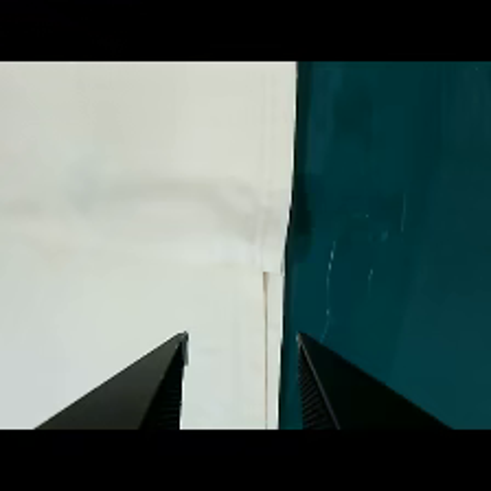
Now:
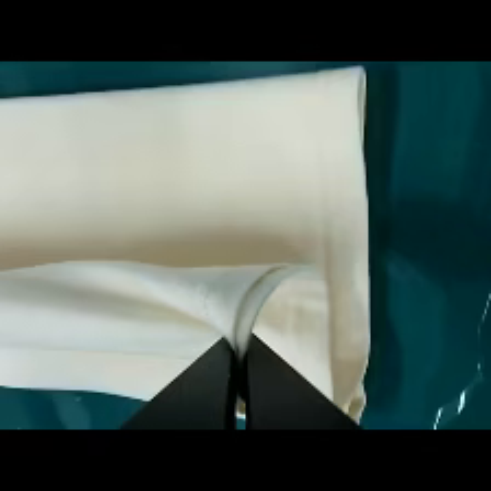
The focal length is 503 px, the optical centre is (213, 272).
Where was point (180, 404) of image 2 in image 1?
on the gripper
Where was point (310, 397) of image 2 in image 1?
on the gripper
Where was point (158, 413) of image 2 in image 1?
on the gripper
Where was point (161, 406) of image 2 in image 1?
on the gripper
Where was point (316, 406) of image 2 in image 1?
on the gripper
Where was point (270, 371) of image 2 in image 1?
on the gripper
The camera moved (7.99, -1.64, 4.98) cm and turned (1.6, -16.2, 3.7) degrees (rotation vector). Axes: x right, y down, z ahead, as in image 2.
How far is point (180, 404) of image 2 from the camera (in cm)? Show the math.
Same point in image 1: it moves with the camera, so can't triangulate
Depth by eye: about 11.3 cm
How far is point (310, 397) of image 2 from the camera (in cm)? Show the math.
Same point in image 1: it moves with the camera, so can't triangulate
Depth by eye: about 11.9 cm
